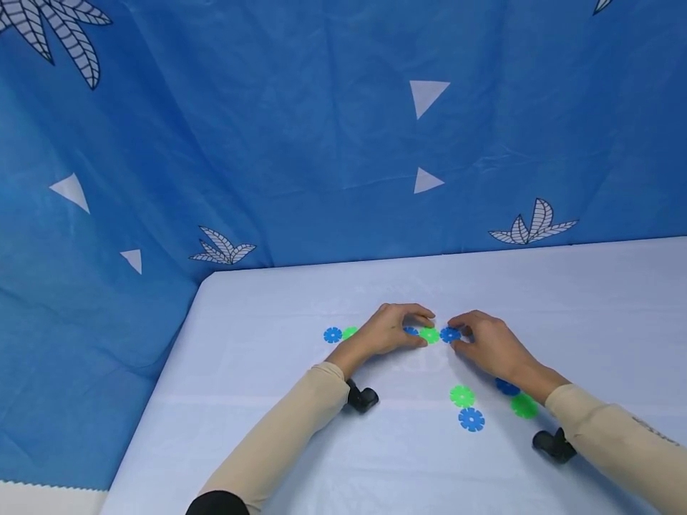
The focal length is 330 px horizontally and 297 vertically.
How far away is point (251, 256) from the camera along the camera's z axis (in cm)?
70.3

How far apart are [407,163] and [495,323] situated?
0.291 meters

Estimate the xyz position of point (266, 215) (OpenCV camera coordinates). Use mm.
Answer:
(-140, -84, 593)

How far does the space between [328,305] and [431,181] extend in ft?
1.005

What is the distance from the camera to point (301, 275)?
69.6 cm

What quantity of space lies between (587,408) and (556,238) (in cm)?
39.5

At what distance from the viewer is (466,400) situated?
0.471m

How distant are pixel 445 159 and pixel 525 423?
1.399 feet

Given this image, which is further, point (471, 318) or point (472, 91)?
point (471, 318)

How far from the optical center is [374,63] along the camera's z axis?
0.397m

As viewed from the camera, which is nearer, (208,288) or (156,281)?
(156,281)

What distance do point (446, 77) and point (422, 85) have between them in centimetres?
3.2

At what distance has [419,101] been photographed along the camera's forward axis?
1.426 ft

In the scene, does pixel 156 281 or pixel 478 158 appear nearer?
pixel 478 158

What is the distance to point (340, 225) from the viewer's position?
60.6 centimetres

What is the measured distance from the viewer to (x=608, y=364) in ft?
1.798

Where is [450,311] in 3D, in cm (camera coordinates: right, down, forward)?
(18.6, 10.6, 57.7)

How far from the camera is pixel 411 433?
45.1 centimetres

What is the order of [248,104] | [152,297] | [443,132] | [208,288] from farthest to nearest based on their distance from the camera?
1. [208,288]
2. [152,297]
3. [443,132]
4. [248,104]

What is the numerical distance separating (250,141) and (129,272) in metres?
0.280

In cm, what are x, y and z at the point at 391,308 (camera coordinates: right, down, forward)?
(7.4, 8.8, 50.9)

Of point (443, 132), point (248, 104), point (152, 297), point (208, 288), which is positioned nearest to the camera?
point (248, 104)

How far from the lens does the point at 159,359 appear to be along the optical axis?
579 millimetres
